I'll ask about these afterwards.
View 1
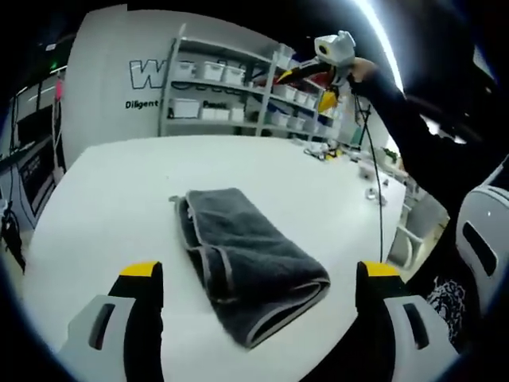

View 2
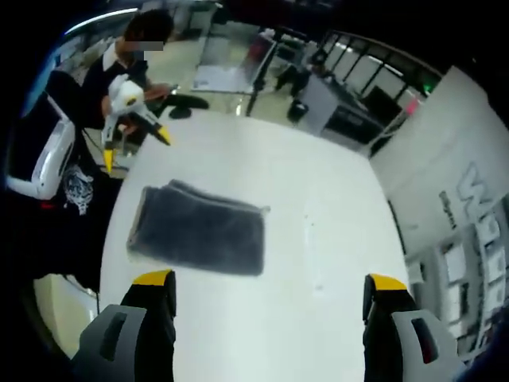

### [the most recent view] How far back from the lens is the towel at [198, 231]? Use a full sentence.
From the look of it, the towel at [198, 231] is 0.368 m from the camera.

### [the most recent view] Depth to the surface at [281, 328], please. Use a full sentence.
The distance from the camera to the surface at [281, 328] is 0.323 m.

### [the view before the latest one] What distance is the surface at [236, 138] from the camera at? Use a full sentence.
The range from the camera to the surface at [236, 138] is 1.139 m.

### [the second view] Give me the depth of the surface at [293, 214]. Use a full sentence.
From where the picture was taken, the surface at [293, 214] is about 0.513 m away.

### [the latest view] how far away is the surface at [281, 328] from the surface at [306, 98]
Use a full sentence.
The estimated distance from the surface at [281, 328] to the surface at [306, 98] is 2.940 m.

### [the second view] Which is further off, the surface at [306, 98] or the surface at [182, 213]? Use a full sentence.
Seen from the camera, of the surface at [306, 98] and the surface at [182, 213] the further one is the surface at [306, 98].

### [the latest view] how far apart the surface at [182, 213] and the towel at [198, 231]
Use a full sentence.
Going straight from the surface at [182, 213] to the towel at [198, 231] covers 0.064 m.

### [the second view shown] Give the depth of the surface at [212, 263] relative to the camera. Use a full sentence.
From the look of it, the surface at [212, 263] is 0.349 m from the camera.

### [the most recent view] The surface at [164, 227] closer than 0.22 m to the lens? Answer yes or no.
no

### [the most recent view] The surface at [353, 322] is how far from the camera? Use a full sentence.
From where the picture was taken, the surface at [353, 322] is about 0.374 m away.

